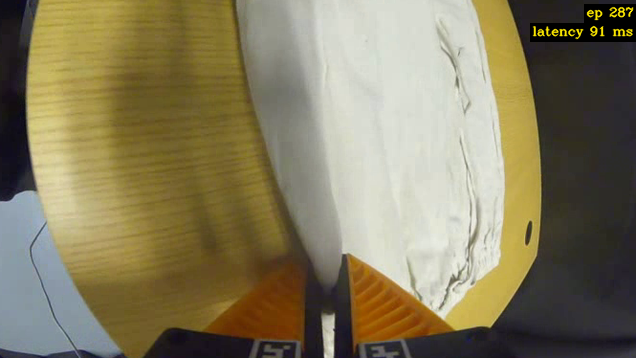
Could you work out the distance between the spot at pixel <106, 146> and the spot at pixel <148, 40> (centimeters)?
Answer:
5.5 cm
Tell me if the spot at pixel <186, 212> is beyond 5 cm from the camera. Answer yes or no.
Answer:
yes
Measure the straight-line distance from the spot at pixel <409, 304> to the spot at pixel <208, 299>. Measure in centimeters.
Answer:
9.3 cm
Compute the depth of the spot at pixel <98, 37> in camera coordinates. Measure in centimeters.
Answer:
9.1 cm
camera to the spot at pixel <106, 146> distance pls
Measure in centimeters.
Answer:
10.3 cm
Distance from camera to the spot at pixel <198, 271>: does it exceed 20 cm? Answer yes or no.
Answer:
no
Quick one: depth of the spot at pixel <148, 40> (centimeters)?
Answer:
10.7 cm
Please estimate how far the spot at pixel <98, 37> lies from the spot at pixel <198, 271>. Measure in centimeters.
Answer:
12.5 cm
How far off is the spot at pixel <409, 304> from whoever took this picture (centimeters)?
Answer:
10.4 cm
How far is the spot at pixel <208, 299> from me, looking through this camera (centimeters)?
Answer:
13.5 cm
